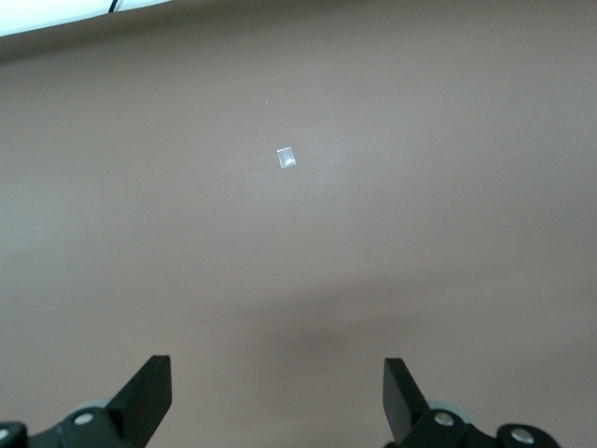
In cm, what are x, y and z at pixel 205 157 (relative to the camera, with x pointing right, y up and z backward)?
(-15.2, 11.2, -57.3)

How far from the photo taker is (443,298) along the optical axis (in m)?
0.558

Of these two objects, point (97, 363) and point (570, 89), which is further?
point (97, 363)

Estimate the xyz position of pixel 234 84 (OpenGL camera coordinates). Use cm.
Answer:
(-10.4, 22.4, -56.1)

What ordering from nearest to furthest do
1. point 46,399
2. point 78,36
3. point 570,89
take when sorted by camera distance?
1. point 570,89
2. point 78,36
3. point 46,399

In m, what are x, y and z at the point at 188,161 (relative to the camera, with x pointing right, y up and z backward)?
(-0.179, 0.105, -0.575)

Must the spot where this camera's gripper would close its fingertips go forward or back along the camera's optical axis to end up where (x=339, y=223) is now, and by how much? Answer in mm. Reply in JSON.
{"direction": "forward", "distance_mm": 399}

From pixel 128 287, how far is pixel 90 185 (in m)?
0.180

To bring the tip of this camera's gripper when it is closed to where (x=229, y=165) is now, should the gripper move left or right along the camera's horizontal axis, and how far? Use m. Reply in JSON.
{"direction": "left", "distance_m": 0.104}

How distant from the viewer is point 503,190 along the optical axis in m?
0.541

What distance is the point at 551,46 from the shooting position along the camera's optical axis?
0.523 meters

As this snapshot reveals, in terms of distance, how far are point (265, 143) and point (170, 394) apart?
459mm

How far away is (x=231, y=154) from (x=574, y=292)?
56.5cm

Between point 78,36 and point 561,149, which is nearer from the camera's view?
point 561,149

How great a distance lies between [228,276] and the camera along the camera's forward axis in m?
0.583

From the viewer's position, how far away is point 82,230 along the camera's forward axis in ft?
1.958

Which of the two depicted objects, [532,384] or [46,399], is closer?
[532,384]

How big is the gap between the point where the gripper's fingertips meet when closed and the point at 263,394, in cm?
47.9

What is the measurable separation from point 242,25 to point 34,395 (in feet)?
2.337

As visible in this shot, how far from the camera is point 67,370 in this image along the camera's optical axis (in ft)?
2.020

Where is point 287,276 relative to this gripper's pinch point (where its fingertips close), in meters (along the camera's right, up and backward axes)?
(-0.011, -0.015, -0.411)

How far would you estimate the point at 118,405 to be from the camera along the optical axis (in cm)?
11.5

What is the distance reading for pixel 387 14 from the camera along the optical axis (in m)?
0.537

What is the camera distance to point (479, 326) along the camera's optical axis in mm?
557

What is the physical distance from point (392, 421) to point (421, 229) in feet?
1.477

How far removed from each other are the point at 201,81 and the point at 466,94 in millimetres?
405

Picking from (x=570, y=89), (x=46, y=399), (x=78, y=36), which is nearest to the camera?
(x=570, y=89)
